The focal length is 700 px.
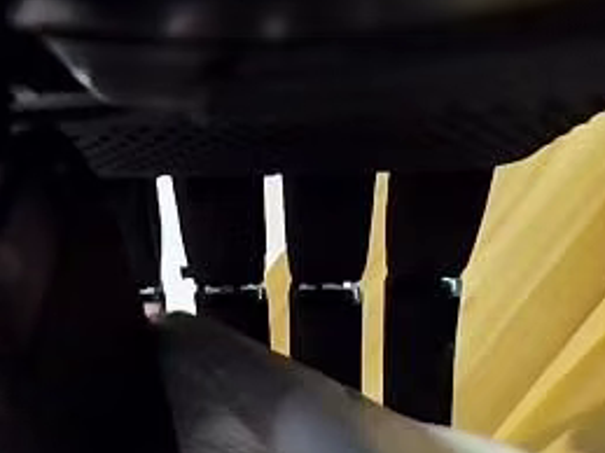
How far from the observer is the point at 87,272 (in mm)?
61

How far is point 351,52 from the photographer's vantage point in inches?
2.23

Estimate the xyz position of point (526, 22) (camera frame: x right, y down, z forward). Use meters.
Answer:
(0.016, -0.014, 0.056)

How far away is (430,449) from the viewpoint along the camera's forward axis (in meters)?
0.081

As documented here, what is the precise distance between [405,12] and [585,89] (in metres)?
0.020

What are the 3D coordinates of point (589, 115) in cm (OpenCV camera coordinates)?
(2.8, -1.0, 7.5)

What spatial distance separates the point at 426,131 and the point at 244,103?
0.079 feet

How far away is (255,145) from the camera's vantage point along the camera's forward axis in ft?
0.258

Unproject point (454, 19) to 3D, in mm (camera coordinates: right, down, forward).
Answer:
(11, -14, 55)

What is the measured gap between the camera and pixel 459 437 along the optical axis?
95 millimetres

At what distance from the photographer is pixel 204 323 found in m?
0.087

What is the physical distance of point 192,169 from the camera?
0.083m

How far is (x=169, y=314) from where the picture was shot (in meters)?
0.088

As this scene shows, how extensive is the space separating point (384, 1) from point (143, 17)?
0.017 metres

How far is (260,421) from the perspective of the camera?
0.078 m
